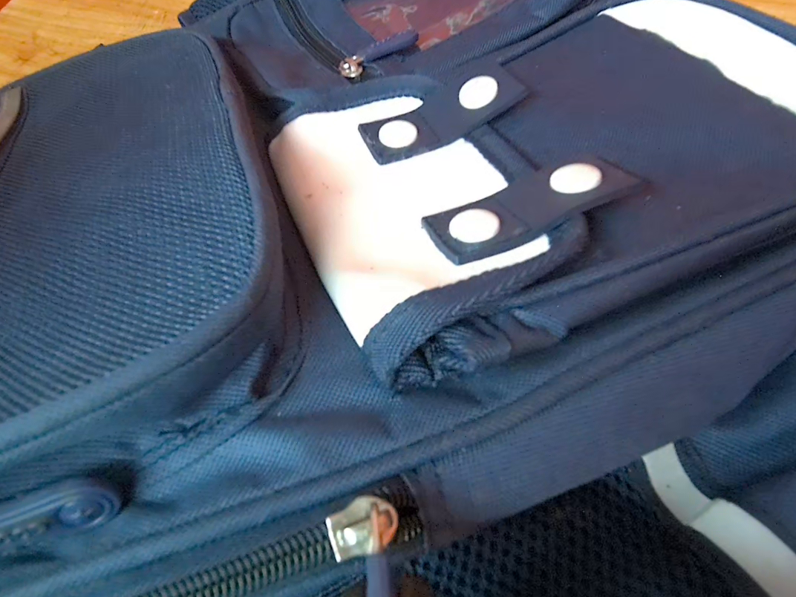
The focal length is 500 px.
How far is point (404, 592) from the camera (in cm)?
8.6
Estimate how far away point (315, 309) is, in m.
0.136
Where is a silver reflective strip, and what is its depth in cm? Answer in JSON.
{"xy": [718, 518], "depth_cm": 12.8}
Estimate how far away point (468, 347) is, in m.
0.118
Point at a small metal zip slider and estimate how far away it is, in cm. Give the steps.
Location: (352, 67)
Edge pixels: (340, 73), (417, 34)
Size in pixels = sqrt((417 - 340)**2 + (73 - 34)**2) = 86 px
Physical size ~ 4.1 cm
Distance from the camera = focal length * physical size / size in pixels = 500 * 4.1 / 86 = 23.8 cm
